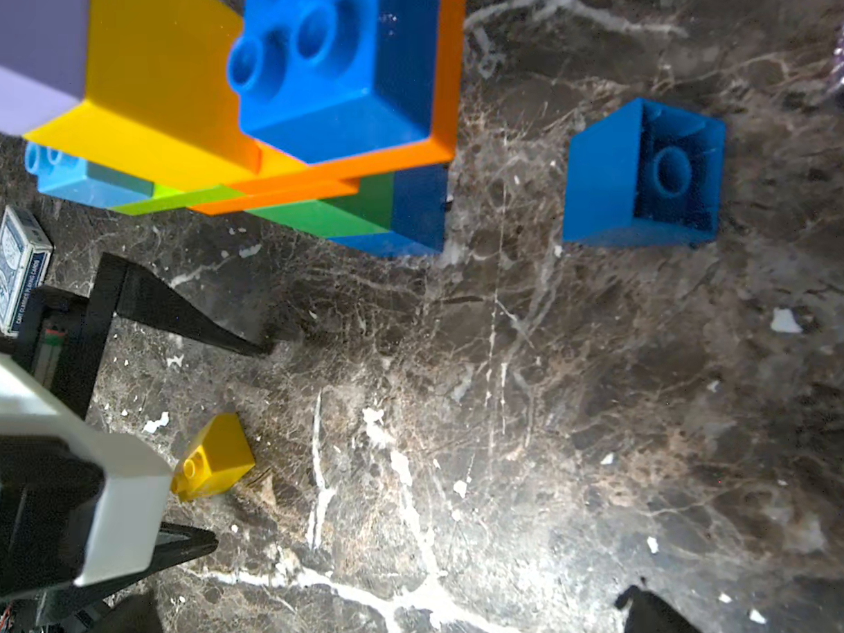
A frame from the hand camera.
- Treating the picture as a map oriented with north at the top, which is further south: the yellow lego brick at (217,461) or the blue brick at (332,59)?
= the yellow lego brick
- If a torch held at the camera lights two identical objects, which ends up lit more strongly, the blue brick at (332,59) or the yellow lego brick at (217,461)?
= the blue brick
